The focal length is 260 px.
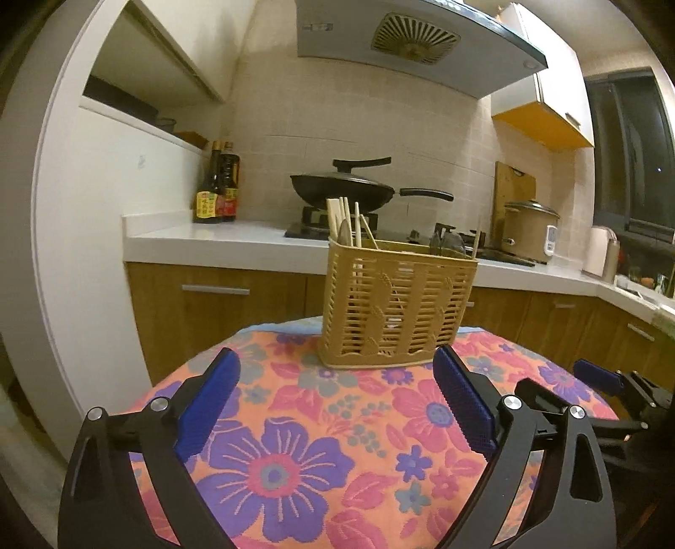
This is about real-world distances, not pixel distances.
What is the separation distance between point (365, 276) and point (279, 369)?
143mm

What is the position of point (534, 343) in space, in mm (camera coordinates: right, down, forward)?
(625, 201, 628)

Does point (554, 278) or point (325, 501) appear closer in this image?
point (325, 501)

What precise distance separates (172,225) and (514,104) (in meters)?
1.440

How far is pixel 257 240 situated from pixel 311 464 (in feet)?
1.211

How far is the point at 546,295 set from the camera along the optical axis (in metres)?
0.574

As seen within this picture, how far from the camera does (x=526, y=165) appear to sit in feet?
3.422

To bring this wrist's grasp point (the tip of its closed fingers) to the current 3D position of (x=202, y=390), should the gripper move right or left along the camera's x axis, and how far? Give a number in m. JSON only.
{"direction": "left", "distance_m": 0.047}

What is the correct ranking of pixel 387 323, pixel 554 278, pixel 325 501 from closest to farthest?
pixel 325 501 → pixel 387 323 → pixel 554 278

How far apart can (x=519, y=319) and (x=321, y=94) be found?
1.084 metres

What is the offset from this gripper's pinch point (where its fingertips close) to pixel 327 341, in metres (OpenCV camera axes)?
(-0.011, 0.035, 0.164)

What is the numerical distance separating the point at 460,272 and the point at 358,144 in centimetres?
86.2

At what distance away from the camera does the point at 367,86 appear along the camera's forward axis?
87.9 cm

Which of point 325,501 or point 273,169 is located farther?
point 273,169

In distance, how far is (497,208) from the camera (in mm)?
1059

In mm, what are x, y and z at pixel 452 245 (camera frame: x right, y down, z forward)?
(141, -43, 295)

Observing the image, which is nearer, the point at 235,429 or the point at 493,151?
the point at 235,429

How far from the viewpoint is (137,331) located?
0.466 meters

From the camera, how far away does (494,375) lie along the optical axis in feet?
0.963

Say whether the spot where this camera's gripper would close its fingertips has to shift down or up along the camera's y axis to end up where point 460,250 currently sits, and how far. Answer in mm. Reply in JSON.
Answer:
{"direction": "up", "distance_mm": 72}

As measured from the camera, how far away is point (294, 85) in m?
0.846

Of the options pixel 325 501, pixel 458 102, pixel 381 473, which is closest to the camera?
pixel 325 501

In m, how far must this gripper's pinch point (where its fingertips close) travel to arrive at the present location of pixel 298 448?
0.117

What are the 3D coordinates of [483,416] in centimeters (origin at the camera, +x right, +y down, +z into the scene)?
(4.7, 4.4, 6.6)

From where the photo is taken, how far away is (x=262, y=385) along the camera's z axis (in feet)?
0.807

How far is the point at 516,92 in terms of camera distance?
73.9cm

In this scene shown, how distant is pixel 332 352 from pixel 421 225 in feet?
3.047
